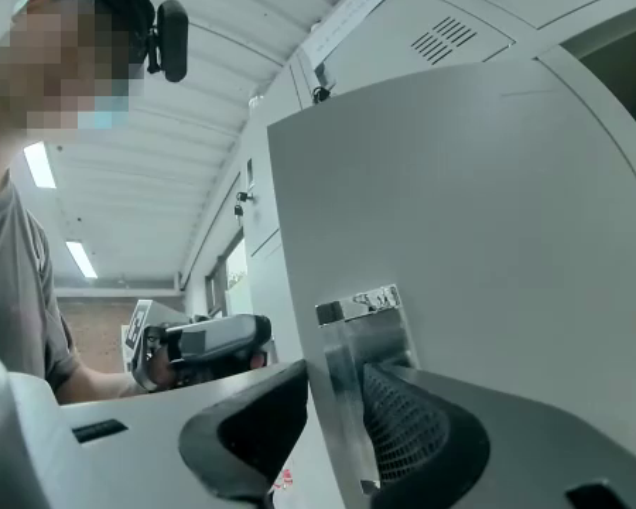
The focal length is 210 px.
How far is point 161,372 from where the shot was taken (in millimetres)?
188

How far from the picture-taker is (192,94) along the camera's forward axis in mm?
1261

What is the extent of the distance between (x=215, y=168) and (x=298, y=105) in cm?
198.6

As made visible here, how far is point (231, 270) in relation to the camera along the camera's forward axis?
9.631ft

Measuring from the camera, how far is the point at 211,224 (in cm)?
252.3

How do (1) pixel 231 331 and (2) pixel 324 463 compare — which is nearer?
(1) pixel 231 331

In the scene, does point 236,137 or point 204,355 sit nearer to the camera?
point 204,355

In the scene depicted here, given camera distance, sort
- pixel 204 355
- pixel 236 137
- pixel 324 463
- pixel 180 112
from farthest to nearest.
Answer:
pixel 236 137, pixel 180 112, pixel 324 463, pixel 204 355

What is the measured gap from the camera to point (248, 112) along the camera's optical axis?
1.536m

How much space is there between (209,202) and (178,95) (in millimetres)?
1207

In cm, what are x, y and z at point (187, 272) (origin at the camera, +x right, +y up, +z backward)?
(-243.7, -31.0, -370.8)

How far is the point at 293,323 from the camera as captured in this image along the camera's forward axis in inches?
13.15

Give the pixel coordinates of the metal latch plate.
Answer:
[345, 379]

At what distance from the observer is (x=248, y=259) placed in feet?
1.607

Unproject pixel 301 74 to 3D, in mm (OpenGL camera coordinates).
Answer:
(-42, 390, -391)

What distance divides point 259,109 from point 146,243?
11.060 feet

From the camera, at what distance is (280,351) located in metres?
0.360

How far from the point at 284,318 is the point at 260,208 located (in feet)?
0.793
